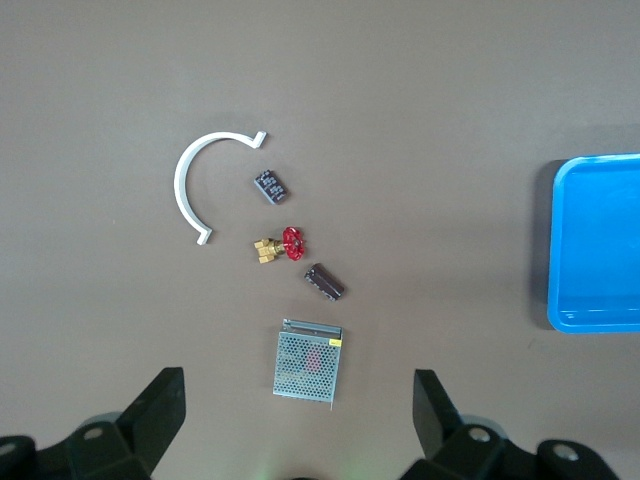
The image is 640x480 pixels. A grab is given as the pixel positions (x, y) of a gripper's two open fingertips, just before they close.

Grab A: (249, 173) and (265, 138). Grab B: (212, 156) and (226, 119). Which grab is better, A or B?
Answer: B

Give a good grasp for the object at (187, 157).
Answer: [[169, 199], [197, 182]]

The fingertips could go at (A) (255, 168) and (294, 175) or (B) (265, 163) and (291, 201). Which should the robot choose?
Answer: B

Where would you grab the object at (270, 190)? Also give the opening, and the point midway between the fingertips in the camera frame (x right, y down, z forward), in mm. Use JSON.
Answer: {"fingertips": [[260, 196], [284, 176]], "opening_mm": 49, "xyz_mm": [-78, -88, 597]}

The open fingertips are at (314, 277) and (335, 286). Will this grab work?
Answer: No

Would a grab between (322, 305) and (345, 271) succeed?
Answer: Yes

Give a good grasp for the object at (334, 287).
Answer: [[316, 291], [333, 270]]

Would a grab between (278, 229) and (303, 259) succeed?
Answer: Yes

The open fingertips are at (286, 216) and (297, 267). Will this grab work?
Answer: Yes

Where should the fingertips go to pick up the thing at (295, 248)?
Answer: [[281, 244], [308, 238]]

